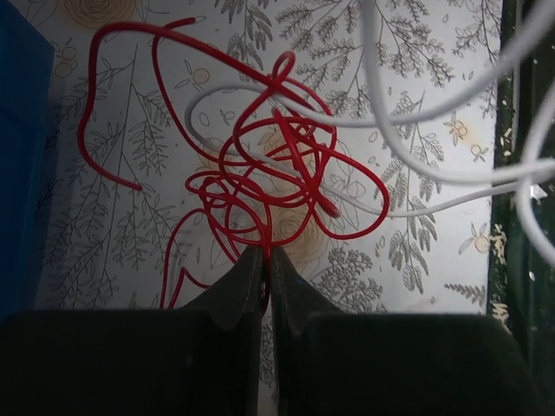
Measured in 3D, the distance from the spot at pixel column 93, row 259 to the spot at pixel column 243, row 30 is 150 mm.
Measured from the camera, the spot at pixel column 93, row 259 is 174 mm away.
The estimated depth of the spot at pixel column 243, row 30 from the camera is 194 mm.
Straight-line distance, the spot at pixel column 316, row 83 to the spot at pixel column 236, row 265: 124 mm.
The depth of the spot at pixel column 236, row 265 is 113 mm.
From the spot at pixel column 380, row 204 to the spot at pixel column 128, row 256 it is 134 mm.
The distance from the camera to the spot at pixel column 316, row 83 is 190 mm.
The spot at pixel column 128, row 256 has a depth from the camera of 175 mm.
